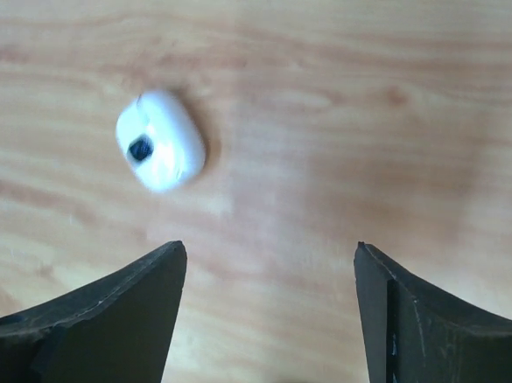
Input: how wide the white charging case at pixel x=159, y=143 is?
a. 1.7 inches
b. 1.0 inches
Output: a.
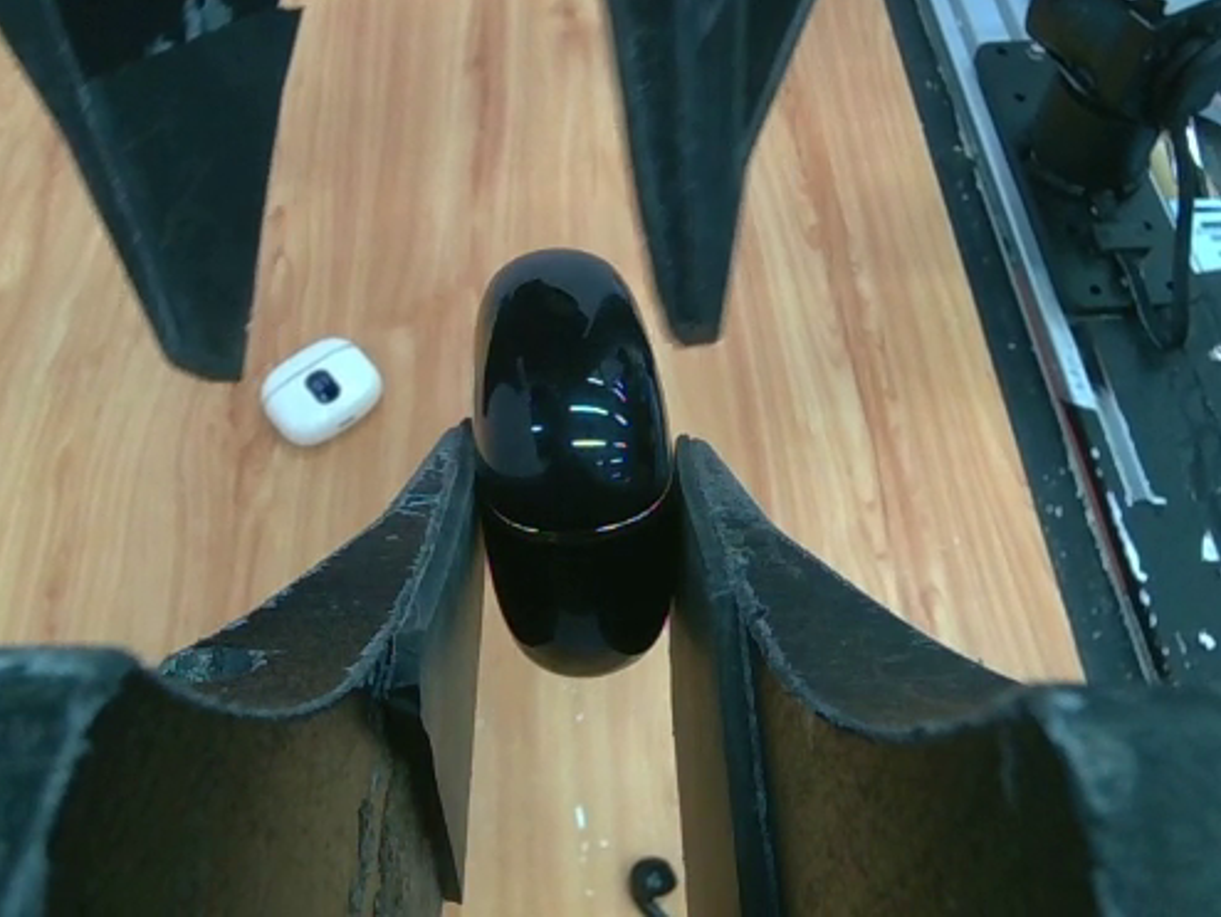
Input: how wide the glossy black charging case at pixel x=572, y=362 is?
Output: 0.9 inches
